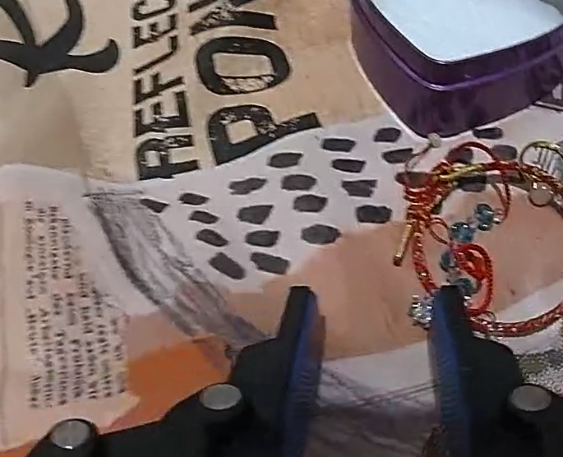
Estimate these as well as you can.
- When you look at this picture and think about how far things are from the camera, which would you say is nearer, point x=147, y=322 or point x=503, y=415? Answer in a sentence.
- Looking at point x=147, y=322 and point x=503, y=415, the camera sits closer to point x=503, y=415.
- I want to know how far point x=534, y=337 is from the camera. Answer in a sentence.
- The distance between the camera and point x=534, y=337 comes out to 135 mm.
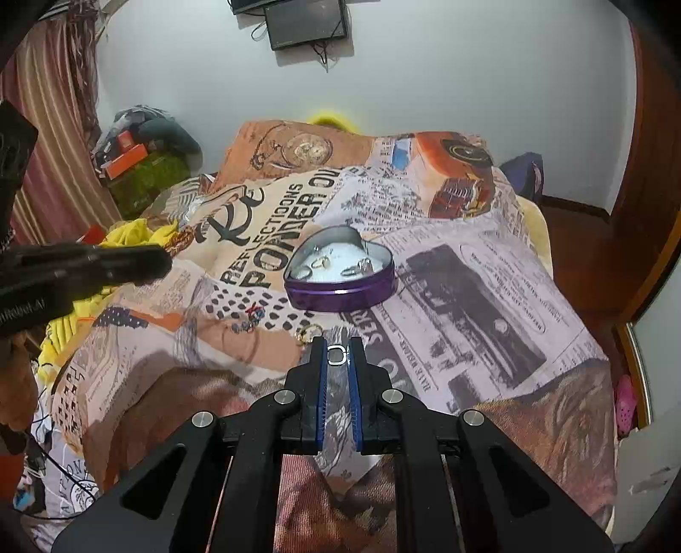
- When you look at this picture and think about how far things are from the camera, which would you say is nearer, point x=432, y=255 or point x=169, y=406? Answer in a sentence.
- Looking at point x=432, y=255 and point x=169, y=406, the camera sits closer to point x=169, y=406.
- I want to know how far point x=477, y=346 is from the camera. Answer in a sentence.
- The distance between the camera and point x=477, y=346 comes out to 176 mm.
